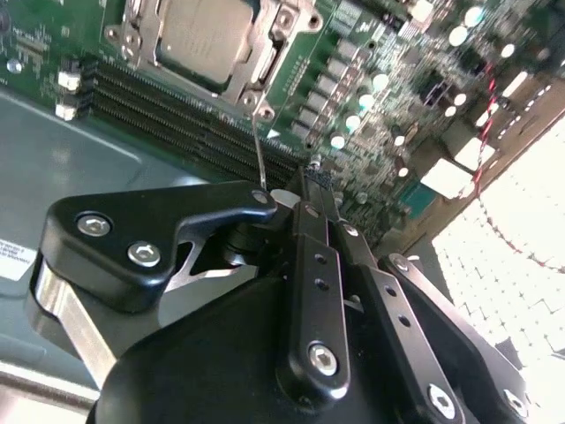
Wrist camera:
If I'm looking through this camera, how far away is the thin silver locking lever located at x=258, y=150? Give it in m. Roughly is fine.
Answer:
0.22 metres
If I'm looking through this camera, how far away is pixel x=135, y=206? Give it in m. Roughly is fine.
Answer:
0.08 metres
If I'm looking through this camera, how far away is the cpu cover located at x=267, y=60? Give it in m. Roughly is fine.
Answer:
0.18 metres
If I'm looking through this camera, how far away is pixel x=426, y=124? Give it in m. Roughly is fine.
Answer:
0.20 metres
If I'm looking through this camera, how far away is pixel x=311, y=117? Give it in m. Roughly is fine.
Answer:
0.20 metres
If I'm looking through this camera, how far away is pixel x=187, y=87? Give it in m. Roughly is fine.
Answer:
0.20 metres
